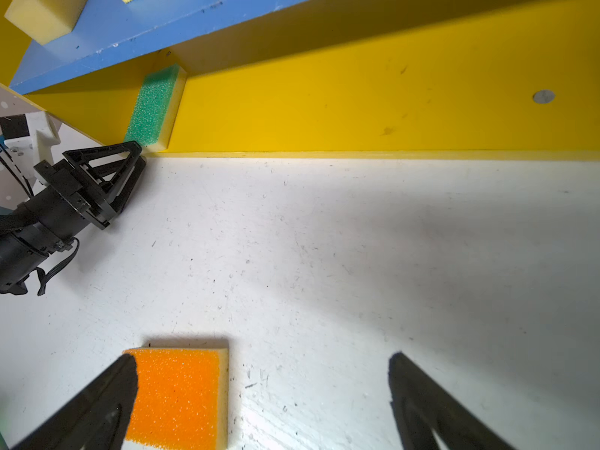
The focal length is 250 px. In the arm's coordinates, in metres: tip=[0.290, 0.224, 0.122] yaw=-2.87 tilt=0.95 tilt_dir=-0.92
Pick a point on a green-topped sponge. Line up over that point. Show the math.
Green-topped sponge: pixel (162, 88)
Going straight down, the gripper lands at: (329, 348)
Gap right in the picture ≈ -0.186 m
Gap up in the picture ≈ 0.298 m
Picture right, in the arm's axes = (cos(yaw), sin(yaw)) = (cos(-2.87), sin(-2.87)) = (-0.963, -0.268)
Picture up, in the arm's axes = (-sin(yaw), cos(yaw)) = (0.268, -0.963)
Move = gap right × picture right + gap up × picture up = -0.186 × (-0.963, -0.268) + 0.298 × (0.268, -0.963) = (0.259, -0.237) m
New position = tip + move = (0.290, 0.224) + (0.259, -0.237) = (0.549, -0.013) m
Length of the move = √(0.259² + (-0.237)²) = 0.351 m
Lined up to begin with (within 0.02 m)? 0.351 ≥ 0.02, so no
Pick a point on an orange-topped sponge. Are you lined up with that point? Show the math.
Orange-topped sponge: pixel (180, 404)
Going straight down, the gripper lands at: (329, 348)
Gap right in the picture ≈ -0.125 m
Gap up in the picture ≈ -0.041 m
Picture right, in the arm's axes = (cos(yaw), sin(yaw)) = (cos(-2.87), sin(-2.87)) = (-0.963, -0.268)
Picture up, in the arm's axes = (-sin(yaw), cos(yaw)) = (0.268, -0.963)
Move = gap right × picture right + gap up × picture up = -0.125 × (-0.963, -0.268) + (-0.041) × (0.268, -0.963) = (0.109, 0.073) m
New position = tip + move = (0.290, 0.224) + (0.109, 0.073) = (0.399, 0.297) m
Length of the move = √(0.109² + 0.073²) = 0.131 m
Lined up (within 0.02 m)? 0.131 ≥ 0.02, so no
